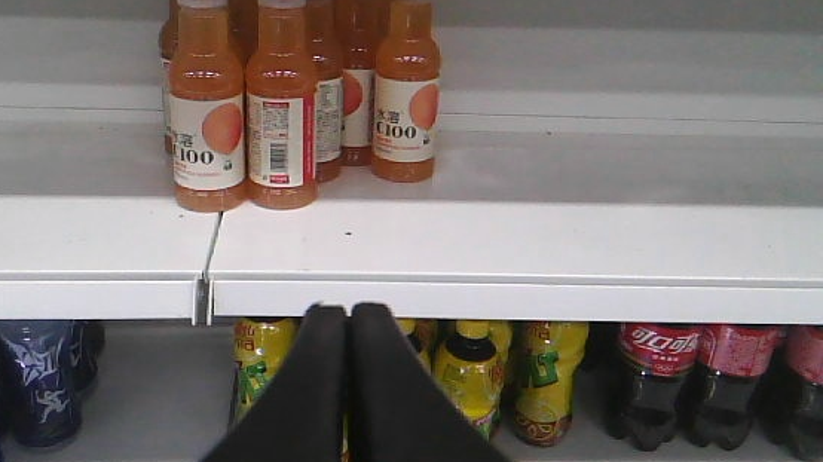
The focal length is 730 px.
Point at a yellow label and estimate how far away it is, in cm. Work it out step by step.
Pixel: (553, 345)
Opposite edges: (517, 378), (573, 385)
Span in the image = sqrt((573 - 517)**2 + (385 - 378)**2) = 56 px
Actual span ~ 5.8 cm
Distance = focal length * actual span / span in the image = 730 * 5.8 / 56 = 75.6 cm
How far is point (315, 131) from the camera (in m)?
0.66
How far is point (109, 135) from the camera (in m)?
0.82
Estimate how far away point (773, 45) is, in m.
0.86
